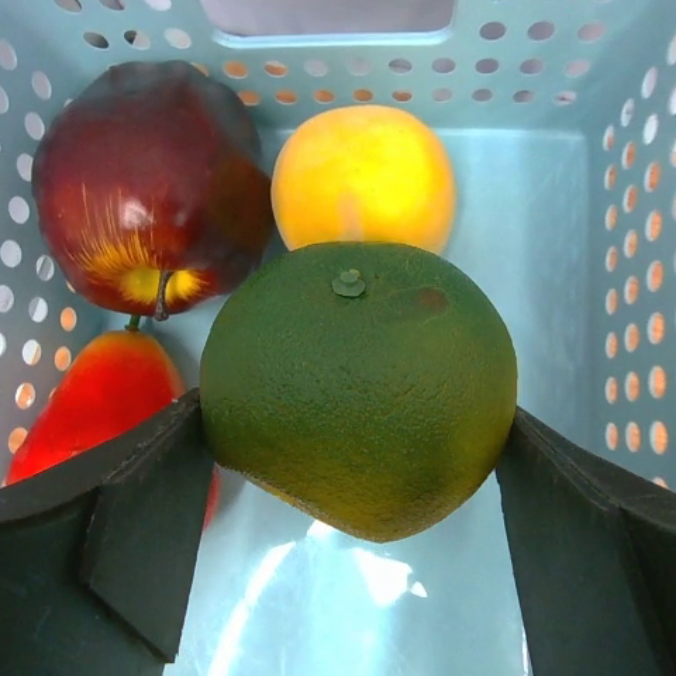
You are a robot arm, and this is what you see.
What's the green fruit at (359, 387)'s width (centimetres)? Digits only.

6.9

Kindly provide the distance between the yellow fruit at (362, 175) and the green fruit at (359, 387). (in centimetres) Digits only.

7.7

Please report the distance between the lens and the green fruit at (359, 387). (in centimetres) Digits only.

10.5

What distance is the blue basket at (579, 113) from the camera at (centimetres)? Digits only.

20.0

